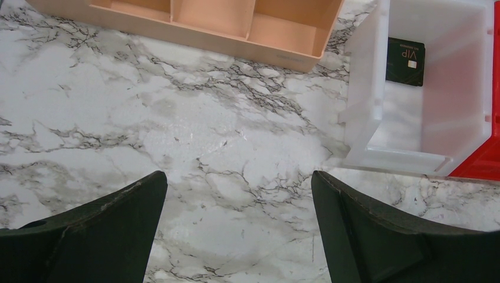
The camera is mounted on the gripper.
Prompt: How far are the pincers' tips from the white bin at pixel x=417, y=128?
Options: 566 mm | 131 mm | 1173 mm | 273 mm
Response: 273 mm

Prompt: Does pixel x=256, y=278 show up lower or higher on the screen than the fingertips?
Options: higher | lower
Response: lower

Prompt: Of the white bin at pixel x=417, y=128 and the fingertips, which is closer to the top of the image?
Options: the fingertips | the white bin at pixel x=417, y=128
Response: the white bin at pixel x=417, y=128

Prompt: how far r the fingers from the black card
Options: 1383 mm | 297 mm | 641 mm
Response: 297 mm

